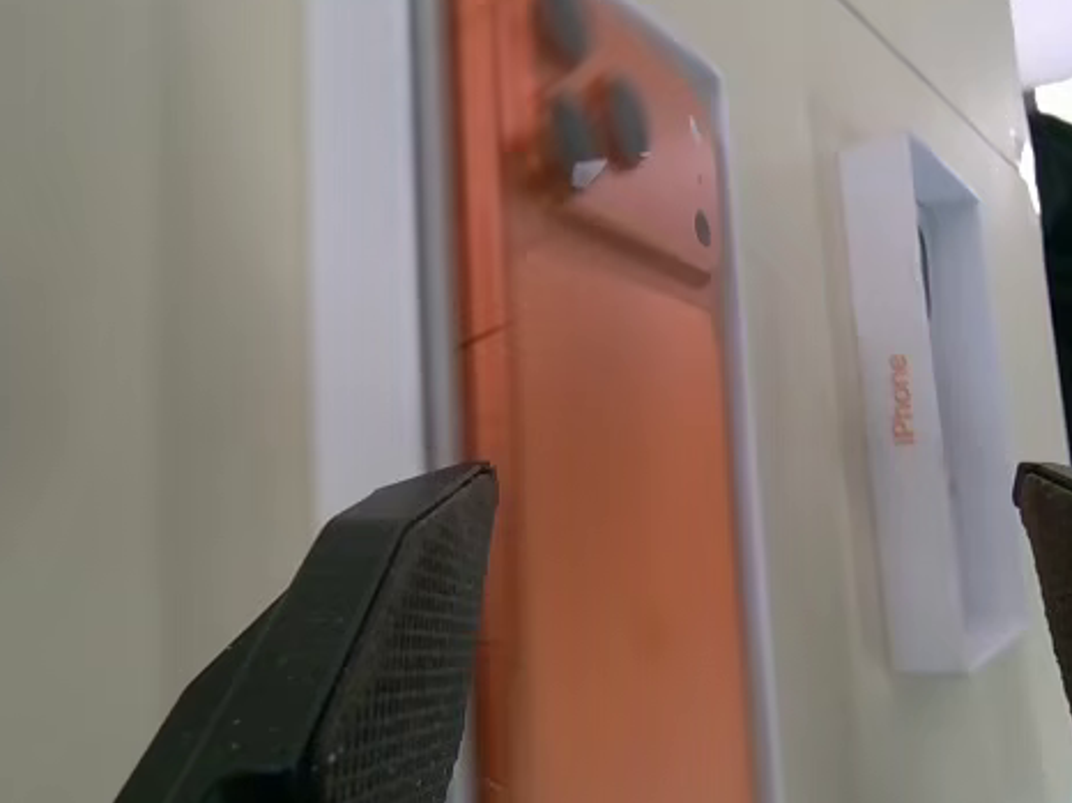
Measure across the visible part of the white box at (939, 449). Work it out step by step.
Real size ≈ 18.7 cm
Edges: (908, 138), (962, 671)
Size in the image = √((962 - 908)² + (671 - 138)²) = 536 px
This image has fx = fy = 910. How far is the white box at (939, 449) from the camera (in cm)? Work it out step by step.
Depth = focal length × real size / size in the image = 910 × 18.7 / 536 = 31.7 cm
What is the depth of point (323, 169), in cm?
13.4
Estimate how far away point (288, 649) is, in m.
0.06
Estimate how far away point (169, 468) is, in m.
0.11
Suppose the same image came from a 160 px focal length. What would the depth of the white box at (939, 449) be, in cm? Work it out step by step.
Depth = focal length × real size / size in the image = 160 × 18.7 / 536 = 5.6 cm
